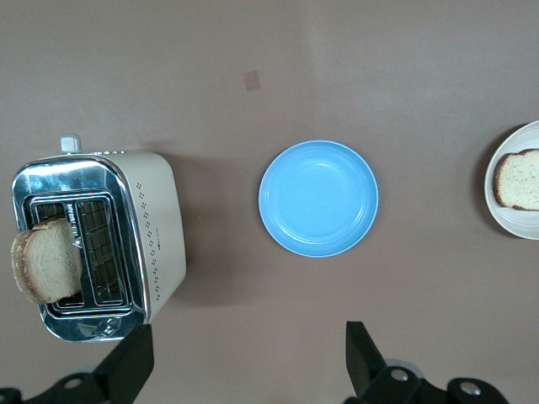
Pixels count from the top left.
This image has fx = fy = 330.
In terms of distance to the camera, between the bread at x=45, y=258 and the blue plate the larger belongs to the blue plate.
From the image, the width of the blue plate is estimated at 19.8 cm.
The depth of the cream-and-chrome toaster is 39.4 cm.
